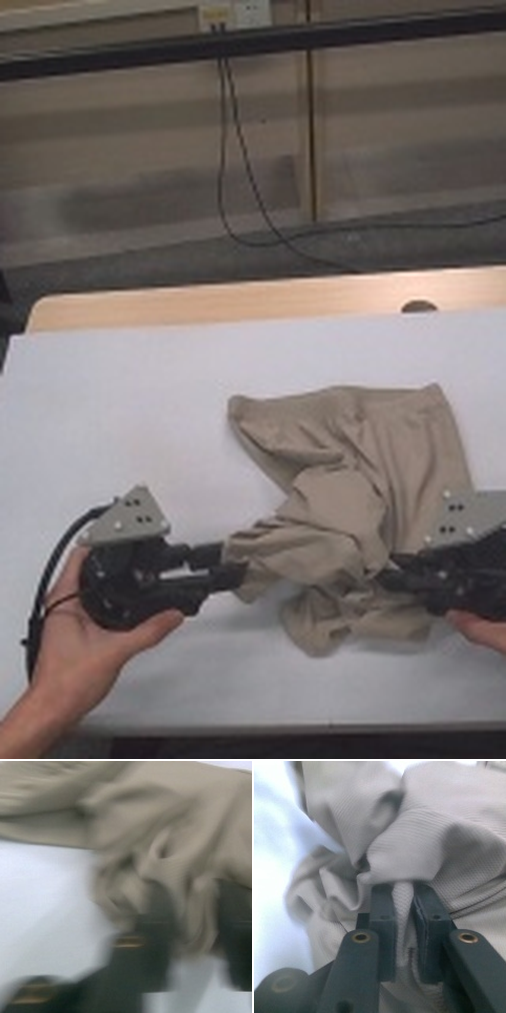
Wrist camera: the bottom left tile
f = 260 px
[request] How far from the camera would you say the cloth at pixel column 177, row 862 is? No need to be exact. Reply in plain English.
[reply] The camera sees the cloth at pixel column 177, row 862 at a depth of 5 inches.
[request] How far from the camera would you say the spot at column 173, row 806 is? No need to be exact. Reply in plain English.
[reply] The camera sees the spot at column 173, row 806 at a depth of 6 inches.
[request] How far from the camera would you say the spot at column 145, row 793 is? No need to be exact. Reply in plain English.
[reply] The camera sees the spot at column 145, row 793 at a depth of 7 inches.
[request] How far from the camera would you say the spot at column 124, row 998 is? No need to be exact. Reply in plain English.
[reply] The camera sees the spot at column 124, row 998 at a depth of 2 inches.
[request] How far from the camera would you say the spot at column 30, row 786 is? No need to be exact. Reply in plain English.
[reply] The camera sees the spot at column 30, row 786 at a depth of 9 inches.
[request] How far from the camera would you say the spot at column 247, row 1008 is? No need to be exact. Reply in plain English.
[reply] The camera sees the spot at column 247, row 1008 at a depth of 6 inches.
